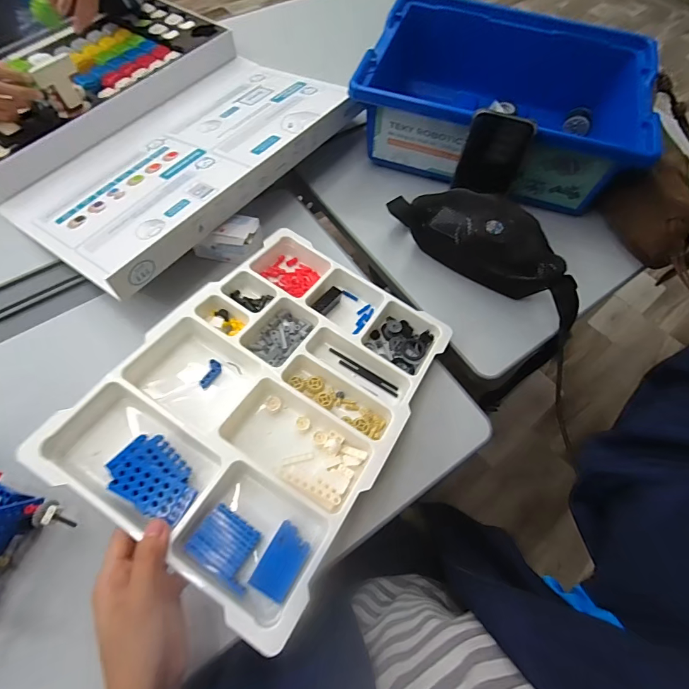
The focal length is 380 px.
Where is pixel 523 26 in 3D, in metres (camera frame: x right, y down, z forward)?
(0.289, -0.513, 0.617)

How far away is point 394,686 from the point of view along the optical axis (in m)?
0.248

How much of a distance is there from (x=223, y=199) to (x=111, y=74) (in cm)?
45.6

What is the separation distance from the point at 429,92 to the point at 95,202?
639 millimetres

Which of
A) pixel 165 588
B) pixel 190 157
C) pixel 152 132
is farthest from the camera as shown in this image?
pixel 152 132

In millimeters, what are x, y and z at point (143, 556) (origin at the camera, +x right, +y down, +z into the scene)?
(-154, 162, 296)

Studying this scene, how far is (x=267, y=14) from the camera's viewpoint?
1.105 m

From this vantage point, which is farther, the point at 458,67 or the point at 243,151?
the point at 458,67

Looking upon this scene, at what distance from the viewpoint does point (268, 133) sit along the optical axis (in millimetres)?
622

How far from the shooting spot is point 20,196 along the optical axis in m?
0.598

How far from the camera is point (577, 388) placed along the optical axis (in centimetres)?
126.3

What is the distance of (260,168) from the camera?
1.688 feet

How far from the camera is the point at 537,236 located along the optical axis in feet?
1.565

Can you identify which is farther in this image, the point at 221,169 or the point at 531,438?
the point at 531,438

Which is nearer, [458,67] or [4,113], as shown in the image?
[4,113]

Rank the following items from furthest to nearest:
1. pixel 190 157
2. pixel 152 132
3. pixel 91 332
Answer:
pixel 152 132 > pixel 190 157 > pixel 91 332

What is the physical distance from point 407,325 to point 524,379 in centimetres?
60.4

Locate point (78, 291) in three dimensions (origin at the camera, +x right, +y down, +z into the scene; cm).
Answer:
(-39.3, -7.8, 56.8)

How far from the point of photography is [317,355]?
0.448 m

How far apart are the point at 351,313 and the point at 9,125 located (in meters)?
0.642

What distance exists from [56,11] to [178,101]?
19.6 centimetres

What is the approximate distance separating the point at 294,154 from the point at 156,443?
1.399 ft

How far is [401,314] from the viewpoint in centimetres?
50.2
